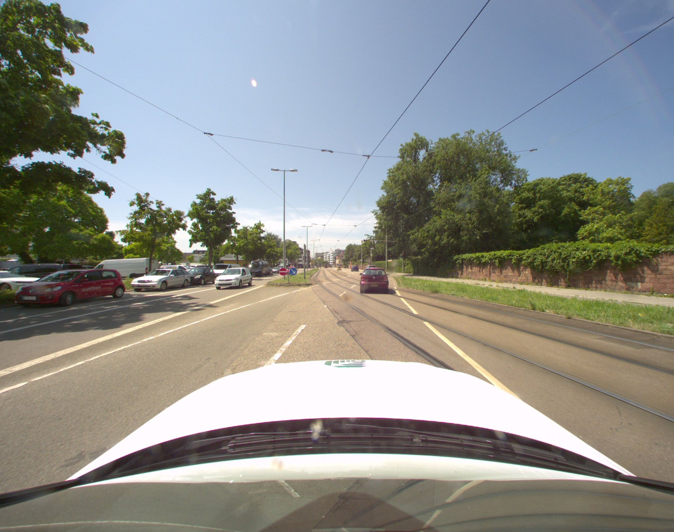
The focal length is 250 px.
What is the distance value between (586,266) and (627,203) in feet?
202

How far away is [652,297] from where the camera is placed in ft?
34.0

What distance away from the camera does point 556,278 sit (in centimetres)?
1543

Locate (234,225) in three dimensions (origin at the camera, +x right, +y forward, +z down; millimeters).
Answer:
(-13251, 31115, -4741)

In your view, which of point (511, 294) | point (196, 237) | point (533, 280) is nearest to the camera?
point (511, 294)

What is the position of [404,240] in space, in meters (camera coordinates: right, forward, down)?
(9.13, 36.91, -3.39)

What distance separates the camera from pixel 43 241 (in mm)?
31140

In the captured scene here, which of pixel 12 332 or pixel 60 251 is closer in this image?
pixel 12 332

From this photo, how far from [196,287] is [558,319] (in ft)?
69.0

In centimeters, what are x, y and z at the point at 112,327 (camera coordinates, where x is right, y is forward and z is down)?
(-562, 618, 152)

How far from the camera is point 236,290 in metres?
15.9

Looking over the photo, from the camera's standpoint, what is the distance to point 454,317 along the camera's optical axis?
730cm

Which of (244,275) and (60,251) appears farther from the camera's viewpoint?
(60,251)

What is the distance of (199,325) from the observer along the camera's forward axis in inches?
252

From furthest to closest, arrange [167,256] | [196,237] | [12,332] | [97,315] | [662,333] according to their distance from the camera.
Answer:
[167,256]
[196,237]
[97,315]
[12,332]
[662,333]

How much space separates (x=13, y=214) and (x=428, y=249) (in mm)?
29339

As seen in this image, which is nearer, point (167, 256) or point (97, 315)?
point (97, 315)

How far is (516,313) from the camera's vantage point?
7892 millimetres

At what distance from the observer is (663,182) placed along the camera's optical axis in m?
59.0

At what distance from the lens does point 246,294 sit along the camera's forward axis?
13449mm

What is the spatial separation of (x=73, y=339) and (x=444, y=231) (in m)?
27.8

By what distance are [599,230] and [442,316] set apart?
59109mm

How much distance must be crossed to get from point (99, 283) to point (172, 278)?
5802 mm
